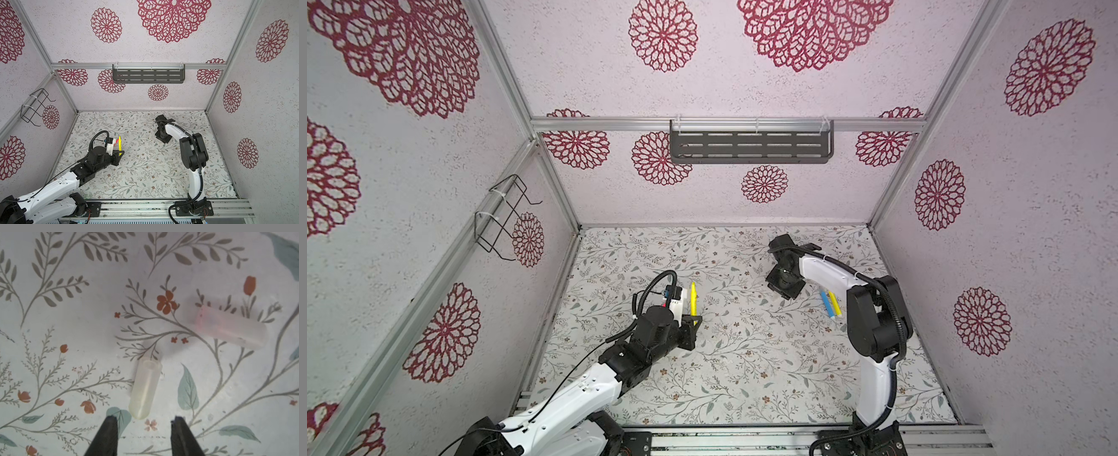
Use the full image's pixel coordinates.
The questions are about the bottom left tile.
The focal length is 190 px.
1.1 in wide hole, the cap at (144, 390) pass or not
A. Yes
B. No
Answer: A
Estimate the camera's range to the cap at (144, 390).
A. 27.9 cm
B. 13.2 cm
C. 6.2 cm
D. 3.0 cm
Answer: B
